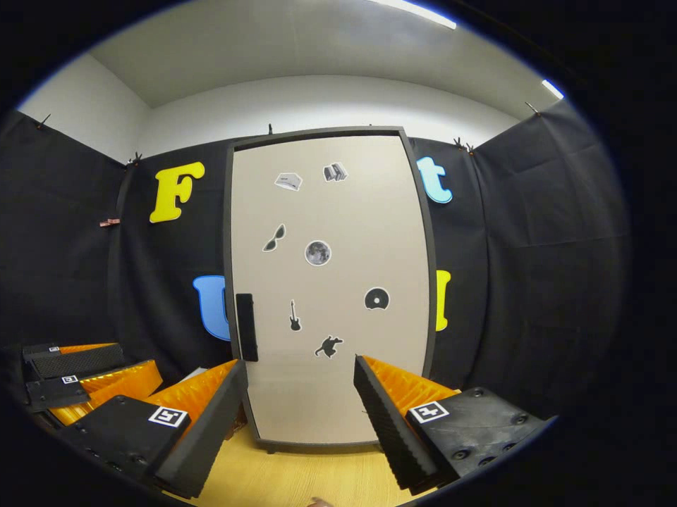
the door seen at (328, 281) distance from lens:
39 centimetres
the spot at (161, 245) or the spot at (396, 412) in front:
the spot at (396, 412)
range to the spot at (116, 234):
71 centimetres
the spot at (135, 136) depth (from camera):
92 centimetres
